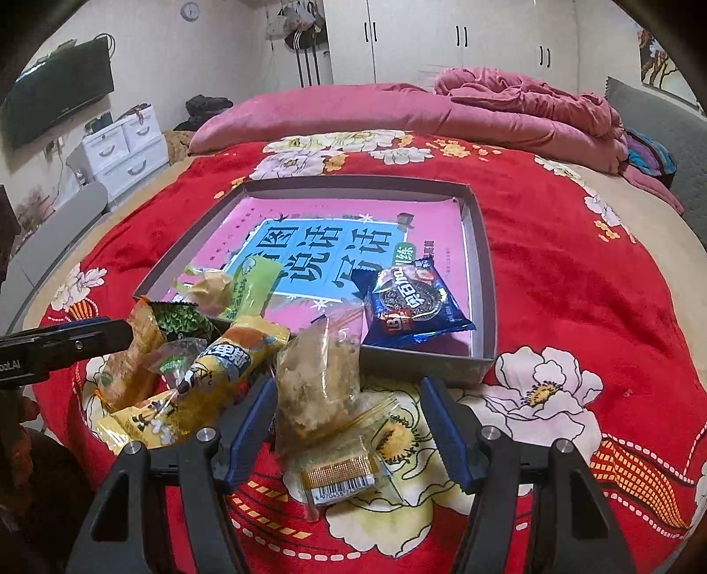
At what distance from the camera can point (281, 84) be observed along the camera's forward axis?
7.765ft

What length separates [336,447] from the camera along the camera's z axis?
116 mm

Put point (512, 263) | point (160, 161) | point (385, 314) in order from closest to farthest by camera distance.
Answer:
point (385, 314) → point (512, 263) → point (160, 161)

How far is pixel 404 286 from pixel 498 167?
0.33 metres

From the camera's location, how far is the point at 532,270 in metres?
0.20

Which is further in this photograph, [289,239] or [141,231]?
[141,231]

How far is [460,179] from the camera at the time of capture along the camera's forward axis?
12.43 inches

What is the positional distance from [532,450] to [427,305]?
0.368 ft

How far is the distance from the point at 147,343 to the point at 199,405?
3.99 inches

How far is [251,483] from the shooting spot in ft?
0.40

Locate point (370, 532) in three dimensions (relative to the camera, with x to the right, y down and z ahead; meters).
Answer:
(0.010, 0.110, 0.100)

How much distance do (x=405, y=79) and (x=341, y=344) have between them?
2.67 meters

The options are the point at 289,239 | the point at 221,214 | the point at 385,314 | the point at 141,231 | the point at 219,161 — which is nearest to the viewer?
the point at 385,314

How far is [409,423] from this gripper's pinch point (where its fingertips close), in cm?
4.2

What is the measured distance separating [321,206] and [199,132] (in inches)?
29.95

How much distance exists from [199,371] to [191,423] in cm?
2.5

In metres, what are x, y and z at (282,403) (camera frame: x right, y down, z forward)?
(-0.032, 0.045, 0.121)

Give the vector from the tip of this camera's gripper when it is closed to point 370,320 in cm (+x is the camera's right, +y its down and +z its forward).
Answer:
(1.2, -2.9, 4.6)

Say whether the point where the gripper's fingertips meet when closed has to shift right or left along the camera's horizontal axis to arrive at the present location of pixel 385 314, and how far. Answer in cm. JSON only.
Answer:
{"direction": "right", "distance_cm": 2.0}

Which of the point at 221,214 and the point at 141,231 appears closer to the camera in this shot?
the point at 221,214

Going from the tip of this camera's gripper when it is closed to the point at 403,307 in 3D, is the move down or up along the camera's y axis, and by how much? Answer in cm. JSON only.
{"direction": "up", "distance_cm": 3.8}

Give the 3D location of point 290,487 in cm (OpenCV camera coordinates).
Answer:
(-3.3, 9.7, 12.2)

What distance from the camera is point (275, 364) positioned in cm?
14.0

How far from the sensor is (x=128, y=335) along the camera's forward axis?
0.394 ft

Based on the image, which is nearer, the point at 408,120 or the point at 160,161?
the point at 408,120

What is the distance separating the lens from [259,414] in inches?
3.60

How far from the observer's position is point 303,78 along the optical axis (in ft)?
7.57
